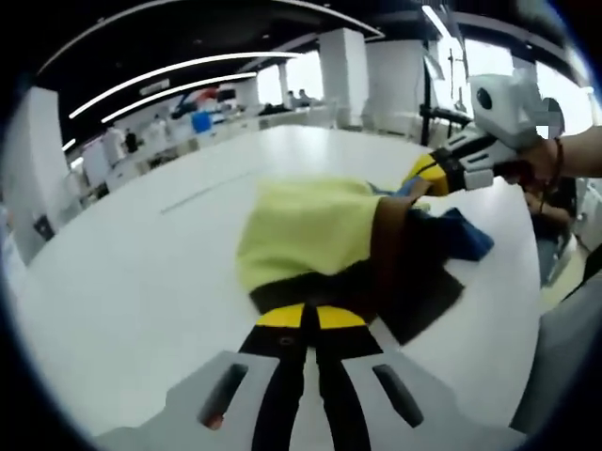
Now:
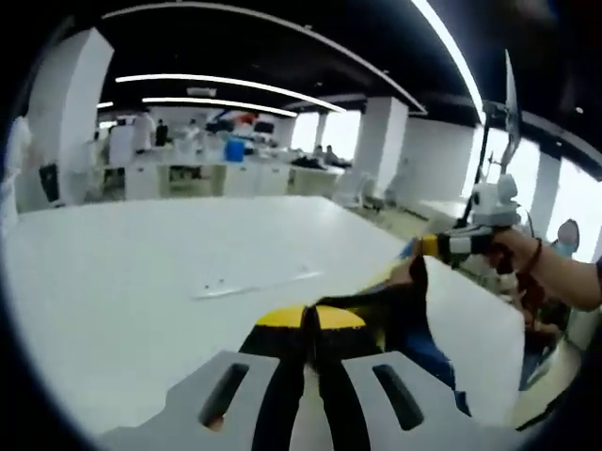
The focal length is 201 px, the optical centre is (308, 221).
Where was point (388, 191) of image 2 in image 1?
[363, 115]
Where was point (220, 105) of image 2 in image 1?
[178, 92]
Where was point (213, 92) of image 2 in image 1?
[166, 83]
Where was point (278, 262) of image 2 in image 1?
[234, 168]
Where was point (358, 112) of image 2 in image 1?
[315, 51]
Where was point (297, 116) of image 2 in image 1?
[257, 74]
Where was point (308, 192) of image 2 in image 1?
hidden
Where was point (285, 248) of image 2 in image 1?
[242, 159]
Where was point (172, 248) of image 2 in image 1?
[148, 195]
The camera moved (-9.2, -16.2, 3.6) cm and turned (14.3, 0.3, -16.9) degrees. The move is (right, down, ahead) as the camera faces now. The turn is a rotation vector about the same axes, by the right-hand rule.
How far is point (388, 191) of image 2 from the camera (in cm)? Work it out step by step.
In image 1: (363, 115)
Lens distortion: too large to triangulate
Depth by eye ≈ 339.6 cm
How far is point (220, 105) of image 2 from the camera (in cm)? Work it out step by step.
In image 1: (178, 92)
Lens distortion: too large to triangulate
Depth by eye ≈ 525.7 cm
